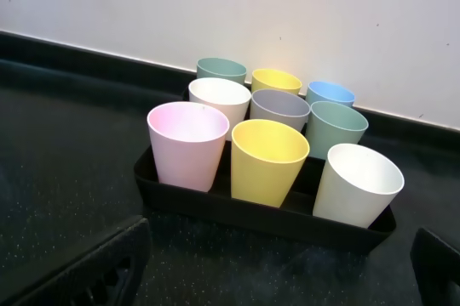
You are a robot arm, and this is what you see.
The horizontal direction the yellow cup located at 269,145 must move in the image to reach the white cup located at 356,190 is right.
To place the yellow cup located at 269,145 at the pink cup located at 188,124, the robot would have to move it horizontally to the left in the image.
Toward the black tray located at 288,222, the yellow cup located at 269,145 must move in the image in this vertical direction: down.
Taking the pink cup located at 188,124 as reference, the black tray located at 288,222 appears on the right side in the photo.
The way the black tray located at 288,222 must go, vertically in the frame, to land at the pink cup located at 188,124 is up.
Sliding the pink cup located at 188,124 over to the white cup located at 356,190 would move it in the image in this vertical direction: down.
